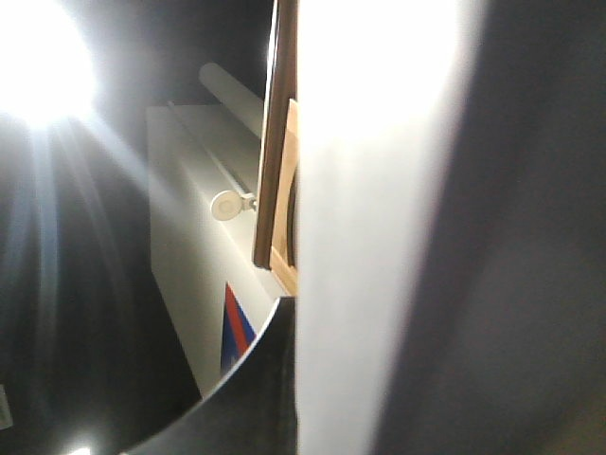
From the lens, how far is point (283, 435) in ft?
0.21

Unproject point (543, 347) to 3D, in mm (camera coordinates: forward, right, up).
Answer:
(44, 23, -13)

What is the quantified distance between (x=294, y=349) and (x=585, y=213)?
0.193 feet

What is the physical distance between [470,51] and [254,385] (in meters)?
0.06

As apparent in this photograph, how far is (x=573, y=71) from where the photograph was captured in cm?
3.6

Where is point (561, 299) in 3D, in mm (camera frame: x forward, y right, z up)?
(42, 23, -8)

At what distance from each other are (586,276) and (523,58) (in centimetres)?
2.0

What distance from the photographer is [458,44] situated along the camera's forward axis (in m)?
0.04

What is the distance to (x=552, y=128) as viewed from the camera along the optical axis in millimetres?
37

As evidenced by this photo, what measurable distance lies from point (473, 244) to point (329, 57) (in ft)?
0.08

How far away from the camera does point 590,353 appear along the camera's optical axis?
45 mm

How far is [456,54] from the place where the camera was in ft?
0.12

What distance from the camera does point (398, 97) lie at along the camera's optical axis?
0.131 feet

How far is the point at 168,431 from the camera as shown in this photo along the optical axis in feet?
0.23

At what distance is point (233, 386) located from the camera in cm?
7.7

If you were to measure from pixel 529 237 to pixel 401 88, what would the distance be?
0.02 metres

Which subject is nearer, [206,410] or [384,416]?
[384,416]

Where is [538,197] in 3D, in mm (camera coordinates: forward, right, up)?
(38, 19, 1)

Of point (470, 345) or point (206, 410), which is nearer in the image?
point (470, 345)
